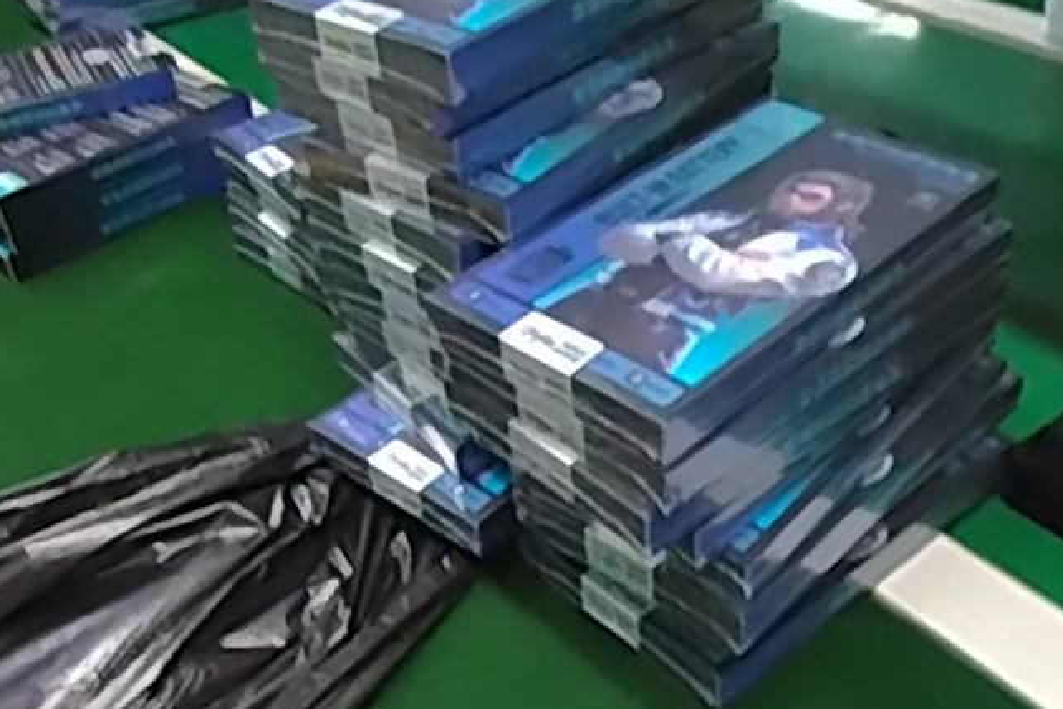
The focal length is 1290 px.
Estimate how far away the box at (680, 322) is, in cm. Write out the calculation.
Opposite edges: (485, 441), (974, 164)
Physical size ≈ 17.9 cm
Size in pixels = √((974 − 485)² + (441 − 164)²) = 562 px
Distance from the camera = focal length × physical size / size in pixels = 1290 × 17.9 / 562 = 41.1 cm
